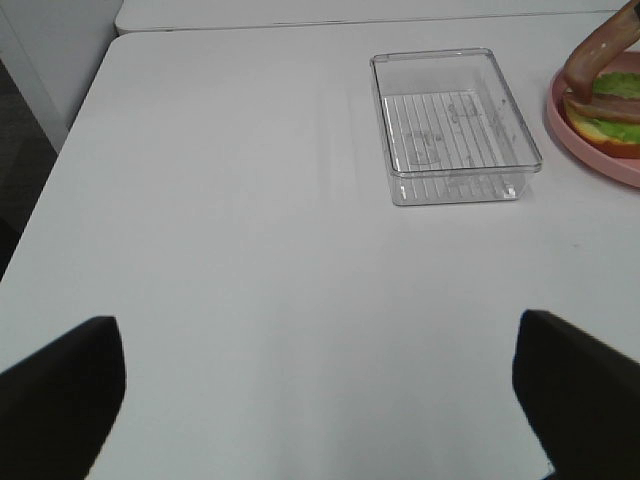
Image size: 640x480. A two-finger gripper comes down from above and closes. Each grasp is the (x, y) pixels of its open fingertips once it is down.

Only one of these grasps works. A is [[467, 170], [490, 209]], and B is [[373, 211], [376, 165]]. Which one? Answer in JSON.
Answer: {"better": "A", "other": "finger_hits_object"}

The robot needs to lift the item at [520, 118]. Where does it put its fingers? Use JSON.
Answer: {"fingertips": [[477, 123], [526, 118]]}

